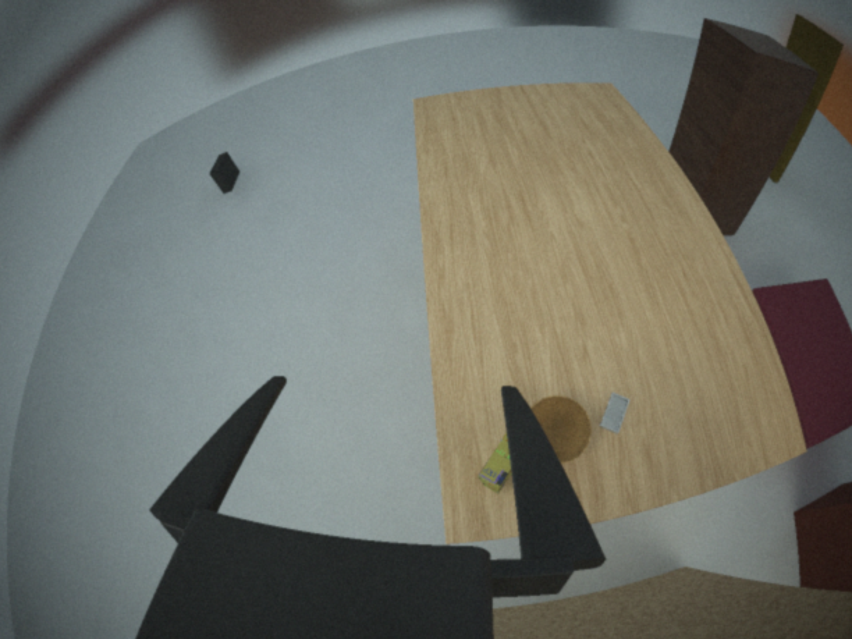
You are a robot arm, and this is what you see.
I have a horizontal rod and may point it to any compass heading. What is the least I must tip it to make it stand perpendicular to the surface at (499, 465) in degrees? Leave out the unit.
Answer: 90
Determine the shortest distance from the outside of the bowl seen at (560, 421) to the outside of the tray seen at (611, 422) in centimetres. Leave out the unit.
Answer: 4.5
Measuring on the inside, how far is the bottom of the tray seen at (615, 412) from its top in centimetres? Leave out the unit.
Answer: 0.8
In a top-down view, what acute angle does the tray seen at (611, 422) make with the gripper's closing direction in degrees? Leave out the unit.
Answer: 64
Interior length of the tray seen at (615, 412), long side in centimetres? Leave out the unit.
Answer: 6.3
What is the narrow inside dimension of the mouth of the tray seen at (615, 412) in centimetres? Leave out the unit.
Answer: 3.1
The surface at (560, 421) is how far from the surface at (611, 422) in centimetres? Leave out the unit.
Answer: 10.0
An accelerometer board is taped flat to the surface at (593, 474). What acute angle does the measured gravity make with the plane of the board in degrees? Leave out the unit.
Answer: 90
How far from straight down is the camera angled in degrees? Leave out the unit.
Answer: 31
